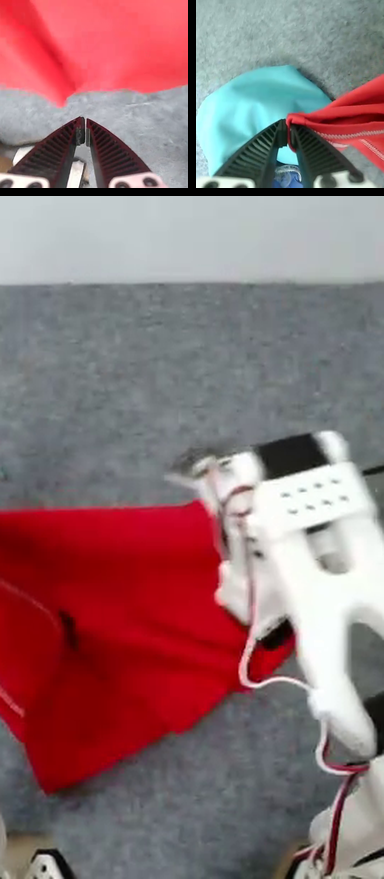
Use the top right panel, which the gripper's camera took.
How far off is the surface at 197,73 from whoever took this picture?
About 28.6 cm from the camera.

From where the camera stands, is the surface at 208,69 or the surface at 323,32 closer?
The closer one is the surface at 323,32.

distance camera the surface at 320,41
It's roughly 22.8 cm from the lens.

